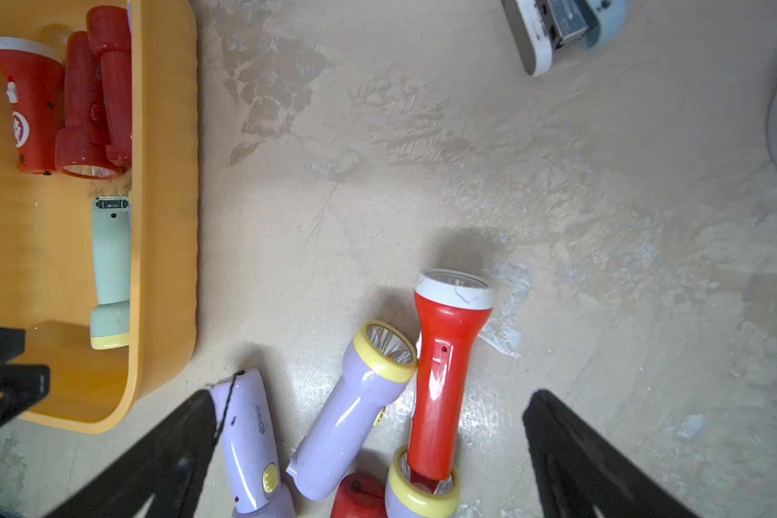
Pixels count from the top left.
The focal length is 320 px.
To crop the lilac flashlight @ (379, 359) out of the photo while keeping the red flashlight @ (106, 20), which edge should you trim from: bottom or top?
Answer:
Bottom.
To crop away whatever lies beyond the red flashlight @ (106, 20), on the side opposite the lilac flashlight @ (379, 359), which edge of the image would you trim, right or left?
Answer:
Left.
Which side of the lilac flashlight @ (379, 359) needs a block so the red flashlight @ (106, 20) can't slide sideways into it, left or right, from the camera's view?
Answer:
Left.
